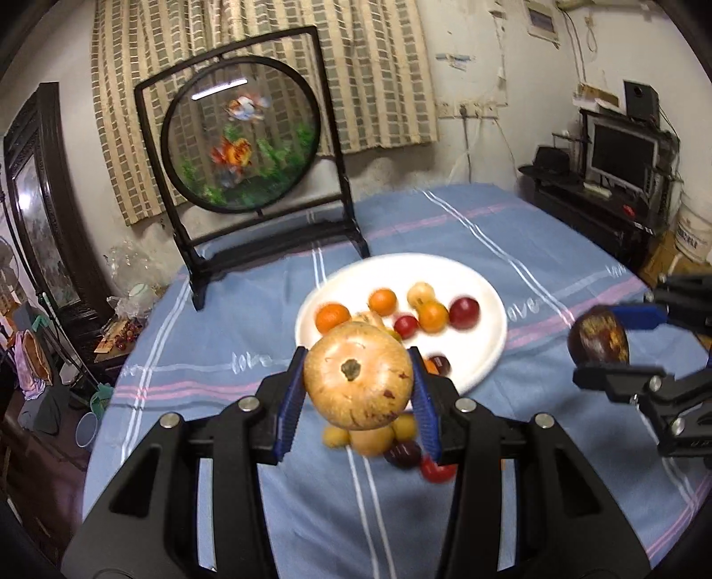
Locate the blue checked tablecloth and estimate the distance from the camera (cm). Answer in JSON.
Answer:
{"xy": [467, 231], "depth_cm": 49.0}

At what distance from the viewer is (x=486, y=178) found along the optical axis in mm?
1166

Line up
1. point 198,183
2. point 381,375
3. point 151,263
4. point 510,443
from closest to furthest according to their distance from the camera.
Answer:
1. point 510,443
2. point 381,375
3. point 198,183
4. point 151,263

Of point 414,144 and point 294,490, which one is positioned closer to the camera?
point 294,490

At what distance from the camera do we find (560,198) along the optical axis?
3.031ft

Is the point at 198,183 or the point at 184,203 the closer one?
the point at 198,183

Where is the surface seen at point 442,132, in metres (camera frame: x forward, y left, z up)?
(1.042, -0.386, 0.668)

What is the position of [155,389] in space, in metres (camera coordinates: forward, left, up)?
(0.291, 0.287, -0.153)

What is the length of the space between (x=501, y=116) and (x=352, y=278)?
124.5cm

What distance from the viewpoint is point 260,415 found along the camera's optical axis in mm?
74

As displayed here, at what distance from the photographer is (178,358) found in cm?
34.4

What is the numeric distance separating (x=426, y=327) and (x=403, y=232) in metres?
0.275

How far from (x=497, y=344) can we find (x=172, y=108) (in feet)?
1.976

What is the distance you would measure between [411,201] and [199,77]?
0.545 meters

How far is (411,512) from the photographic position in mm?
164

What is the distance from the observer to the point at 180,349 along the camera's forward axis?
1.182 feet

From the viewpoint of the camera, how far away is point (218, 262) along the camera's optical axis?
509 mm

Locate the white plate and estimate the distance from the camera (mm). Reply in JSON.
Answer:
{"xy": [485, 343], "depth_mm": 281}

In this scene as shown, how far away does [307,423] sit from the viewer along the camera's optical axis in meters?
0.251
